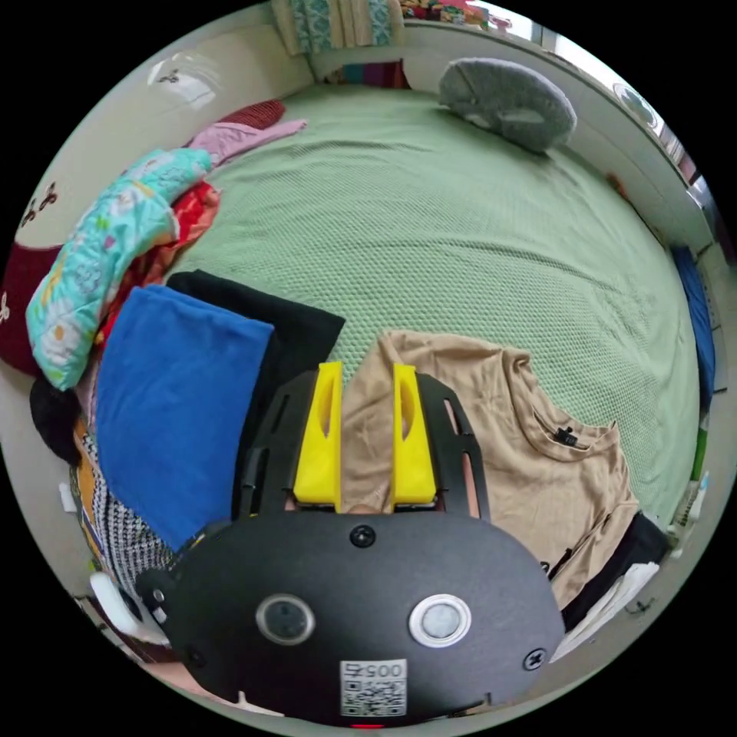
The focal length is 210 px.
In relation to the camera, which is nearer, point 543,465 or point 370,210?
point 543,465

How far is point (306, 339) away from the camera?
21.4 cm

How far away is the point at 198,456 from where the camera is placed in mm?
175

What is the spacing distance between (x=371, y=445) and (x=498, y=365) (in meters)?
0.176

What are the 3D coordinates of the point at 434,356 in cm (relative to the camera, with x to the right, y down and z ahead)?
(7.0, -1.7, 22.8)

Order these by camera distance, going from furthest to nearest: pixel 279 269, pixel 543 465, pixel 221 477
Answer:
1. pixel 279 269
2. pixel 543 465
3. pixel 221 477

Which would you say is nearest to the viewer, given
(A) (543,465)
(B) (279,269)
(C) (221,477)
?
(C) (221,477)

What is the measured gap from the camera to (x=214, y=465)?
17.5cm

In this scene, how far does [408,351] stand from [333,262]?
159 millimetres

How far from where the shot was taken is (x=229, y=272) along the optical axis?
0.932 feet

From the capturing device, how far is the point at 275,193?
0.316m

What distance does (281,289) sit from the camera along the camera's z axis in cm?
26.5

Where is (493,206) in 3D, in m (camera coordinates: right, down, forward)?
(0.218, -0.294, 0.276)

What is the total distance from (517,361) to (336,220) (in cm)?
32.3

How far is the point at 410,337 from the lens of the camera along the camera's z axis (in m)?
0.231

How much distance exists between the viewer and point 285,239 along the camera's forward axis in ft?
0.936

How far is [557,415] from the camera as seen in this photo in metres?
0.209

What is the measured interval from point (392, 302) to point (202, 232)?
1.489 ft

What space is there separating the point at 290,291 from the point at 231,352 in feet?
0.406

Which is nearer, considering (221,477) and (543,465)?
(221,477)

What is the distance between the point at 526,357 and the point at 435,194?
30.1 centimetres

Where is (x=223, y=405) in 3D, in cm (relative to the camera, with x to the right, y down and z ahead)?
(-14.4, 3.3, 18.0)
